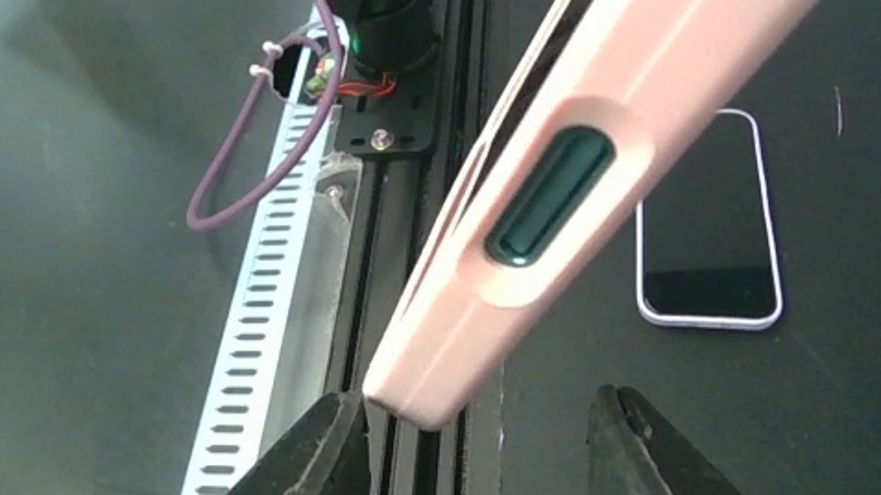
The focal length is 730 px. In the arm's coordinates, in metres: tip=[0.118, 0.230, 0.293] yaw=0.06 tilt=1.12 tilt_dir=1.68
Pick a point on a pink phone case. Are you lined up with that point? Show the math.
Pink phone case: at (549, 193)
Going straight down, the gripper lands at: (479, 427)
Gap right in the picture ≈ 0.011 m
Gap up in the picture ≈ 0.005 m
Picture right, in the arm's axes = (cos(yaw), sin(yaw)) = (cos(0.06), sin(0.06)) = (0.998, 0.060)
Picture up, in the arm's axes = (-sin(yaw), cos(yaw)) = (-0.060, 0.998)
Move = gap right × picture right + gap up × picture up = 0.011 × (0.998, 0.060) + 0.005 × (-0.060, 0.998) = (0.011, 0.006) m
New position = tip + move = (0.118, 0.230) + (0.011, 0.006) = (0.129, 0.236) m
Distance to move = √(0.011² + 0.006²) = 0.013 m
Lined up (within 0.02 m)? 0.013 < 0.02, so yes
